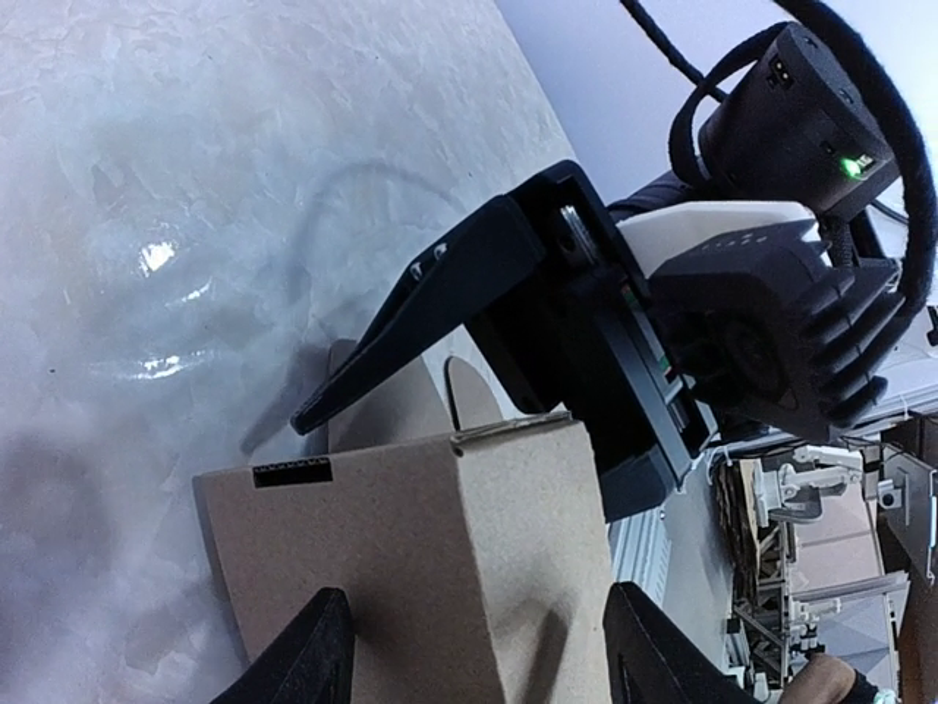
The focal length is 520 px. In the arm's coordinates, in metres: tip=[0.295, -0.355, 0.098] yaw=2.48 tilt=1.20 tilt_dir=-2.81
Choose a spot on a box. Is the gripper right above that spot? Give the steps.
Box: pixel (460, 539)
Spot straight below the gripper: (477, 609)
Offset right in the picture ≈ -0.019 m
Offset up in the picture ≈ 0.013 m
Picture right, in the arm's axes = (cos(yaw), sin(yaw)) = (cos(2.48), sin(2.48)) = (-0.789, 0.614)
Picture up, in the arm's axes = (-sin(yaw), cos(yaw)) = (-0.614, -0.789)
Move = offset right × picture right + offset up × picture up = -0.019 × (-0.789, 0.614) + 0.013 × (-0.614, -0.789) = (0.007, -0.022) m
New position = tip + move = (0.295, -0.355) + (0.007, -0.022) = (0.302, -0.377) m
Length of the move = √(0.007² + (-0.022)²) = 0.023 m
Lined up (within 0.02 m)? 0.023 ≥ 0.02, so no
